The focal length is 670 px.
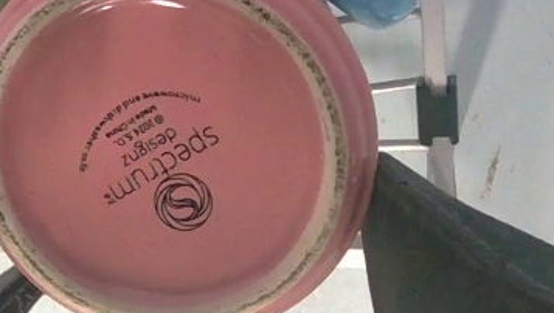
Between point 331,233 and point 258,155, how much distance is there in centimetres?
2.0

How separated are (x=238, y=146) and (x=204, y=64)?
0.057ft

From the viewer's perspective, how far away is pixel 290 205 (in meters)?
0.132

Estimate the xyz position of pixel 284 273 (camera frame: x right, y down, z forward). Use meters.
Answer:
(0.001, 0.023, 0.137)

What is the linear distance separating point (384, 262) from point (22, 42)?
0.081 metres

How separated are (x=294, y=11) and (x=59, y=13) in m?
0.044

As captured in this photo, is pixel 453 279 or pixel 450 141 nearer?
pixel 453 279

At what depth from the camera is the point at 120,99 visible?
128 millimetres

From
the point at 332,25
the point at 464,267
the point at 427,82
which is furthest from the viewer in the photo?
the point at 427,82

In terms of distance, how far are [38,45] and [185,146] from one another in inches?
1.36

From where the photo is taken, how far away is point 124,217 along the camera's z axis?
0.446 ft

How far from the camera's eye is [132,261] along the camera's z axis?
0.139 metres

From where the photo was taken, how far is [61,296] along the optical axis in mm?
141

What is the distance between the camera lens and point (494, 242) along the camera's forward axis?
0.100m

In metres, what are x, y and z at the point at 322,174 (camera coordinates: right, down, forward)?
(0.008, 0.003, 0.129)

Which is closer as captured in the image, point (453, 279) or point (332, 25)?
point (453, 279)

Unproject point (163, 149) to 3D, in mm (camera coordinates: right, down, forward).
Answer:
(-23, -1, 131)

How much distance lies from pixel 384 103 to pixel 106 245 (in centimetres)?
17.6

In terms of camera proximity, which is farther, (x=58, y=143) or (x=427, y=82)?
(x=427, y=82)

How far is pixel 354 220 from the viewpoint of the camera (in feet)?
0.446

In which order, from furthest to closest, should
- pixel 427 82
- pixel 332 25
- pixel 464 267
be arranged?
pixel 427 82 → pixel 332 25 → pixel 464 267

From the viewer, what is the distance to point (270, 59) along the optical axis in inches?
4.84

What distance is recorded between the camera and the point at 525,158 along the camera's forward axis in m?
0.287
